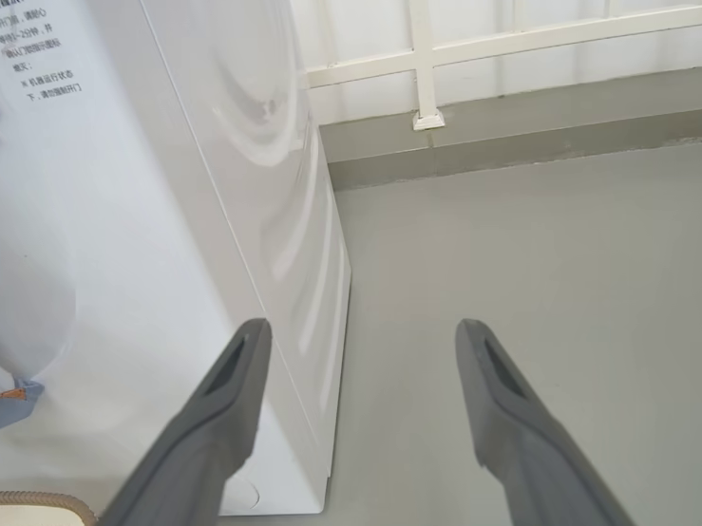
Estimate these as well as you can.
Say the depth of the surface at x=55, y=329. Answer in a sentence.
The camera sees the surface at x=55, y=329 at a depth of 13 in.
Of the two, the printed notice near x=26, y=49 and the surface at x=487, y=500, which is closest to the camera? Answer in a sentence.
Comparing how far the printed notice near x=26, y=49 and the surface at x=487, y=500 are from the camera, the nearer is the printed notice near x=26, y=49.
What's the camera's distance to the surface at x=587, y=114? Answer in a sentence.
From the lens, the surface at x=587, y=114 is about 36 in away.
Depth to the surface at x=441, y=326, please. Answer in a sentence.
The distance between the lens and the surface at x=441, y=326 is 25 in.
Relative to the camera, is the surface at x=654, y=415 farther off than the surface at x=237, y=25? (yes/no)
Yes.
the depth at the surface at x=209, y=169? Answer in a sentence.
Seen from the camera, the surface at x=209, y=169 lies at a depth of 11 in.
